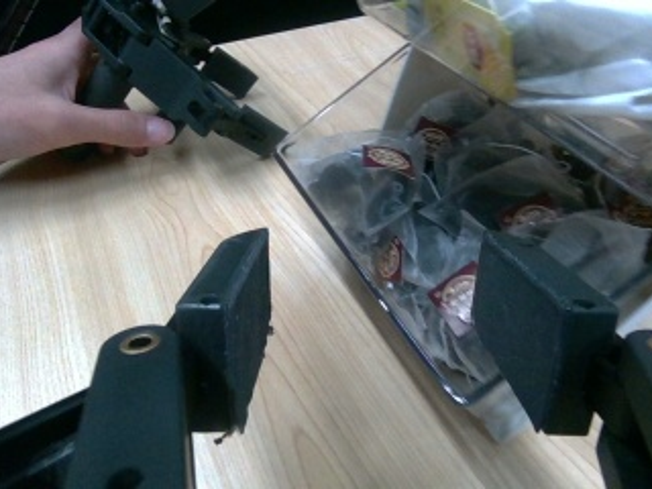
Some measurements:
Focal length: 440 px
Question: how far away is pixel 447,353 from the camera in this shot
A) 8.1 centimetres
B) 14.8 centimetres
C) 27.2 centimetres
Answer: B

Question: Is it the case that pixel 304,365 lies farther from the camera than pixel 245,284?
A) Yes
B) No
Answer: A

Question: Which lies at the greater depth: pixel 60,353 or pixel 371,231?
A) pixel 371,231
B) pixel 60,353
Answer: B

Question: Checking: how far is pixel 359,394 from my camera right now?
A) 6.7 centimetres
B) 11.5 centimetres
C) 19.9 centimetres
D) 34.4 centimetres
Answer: C

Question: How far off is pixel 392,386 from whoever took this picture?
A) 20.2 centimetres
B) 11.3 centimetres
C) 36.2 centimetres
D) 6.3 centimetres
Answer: A

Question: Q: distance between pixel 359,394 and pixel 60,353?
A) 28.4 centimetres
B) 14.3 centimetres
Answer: B

